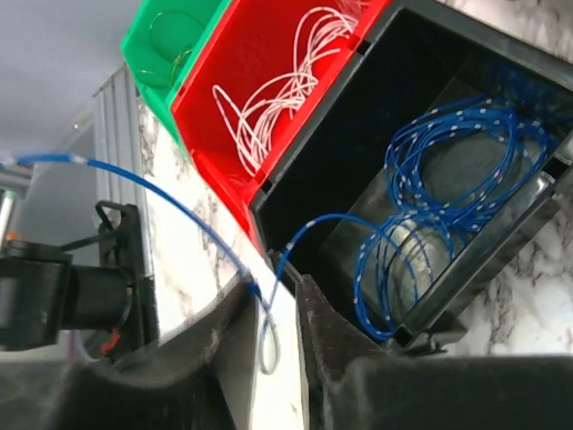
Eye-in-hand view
From this vantage point, how far off is the spot at column 176, row 197? About 0.437 meters
From this vantage point, how far off is the spot at column 149, row 366? About 0.071 meters
Checking: how far is the spot at column 149, row 366 from the spot at column 341, row 159? About 0.207 meters
Is it the case that the spot at column 341, row 159 is closer to the camera than the spot at column 32, row 53? Yes
Tell me the distance from the viewpoint to the spot at column 495, row 313. About 0.232 meters
Could you check which is nearer to the camera, the spot at column 248, row 322 or the spot at column 486, row 143? The spot at column 248, row 322
